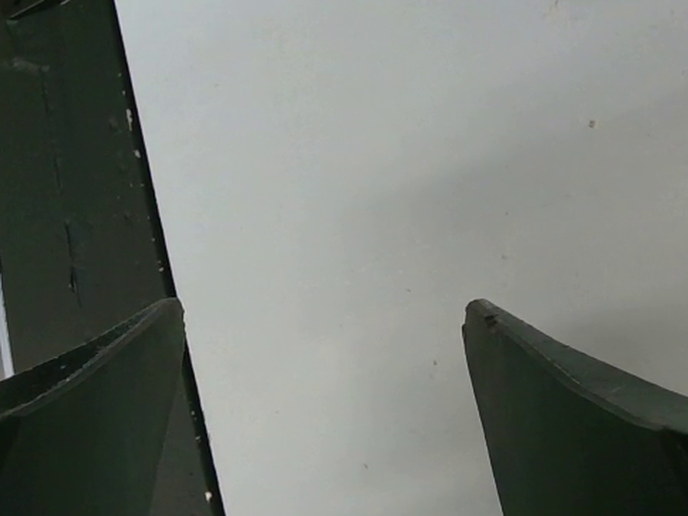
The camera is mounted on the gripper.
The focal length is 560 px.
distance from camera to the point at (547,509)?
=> 9.7cm
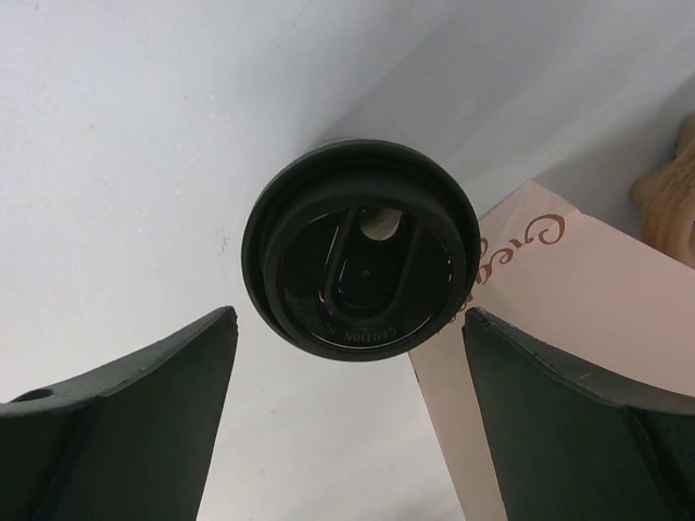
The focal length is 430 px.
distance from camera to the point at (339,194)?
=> 12.7cm
